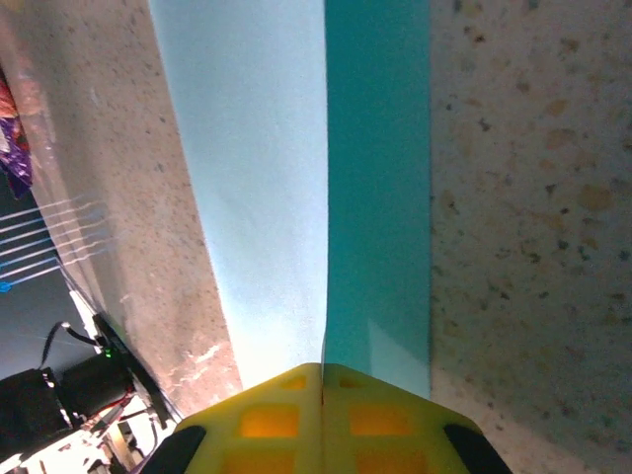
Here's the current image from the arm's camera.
Q: Is the separation between the point at column 490, row 152 and the camera under 4 cm?
A: No.
Q: Given the point at column 248, row 228 and the point at column 17, row 160, return the one farther from the camera.
A: The point at column 17, row 160.
Q: Say which is nearer to the lens: the point at column 101, row 176 or the point at column 132, row 139.
A: The point at column 132, row 139.
Q: I need the actual distance from the point at column 248, row 228 to the point at column 17, row 160, not the on-screen one.
A: About 42.6 cm.
Q: Tell me how far into the scene the point at column 44, row 245 sits, measured from the camera.
A: About 66.1 cm.
Q: For this image, determine the depth of the point at column 207, row 347.
A: About 22.3 cm.
Q: How distant is the point at column 44, row 245 from the point at column 207, row 347?
A: About 60.1 cm.
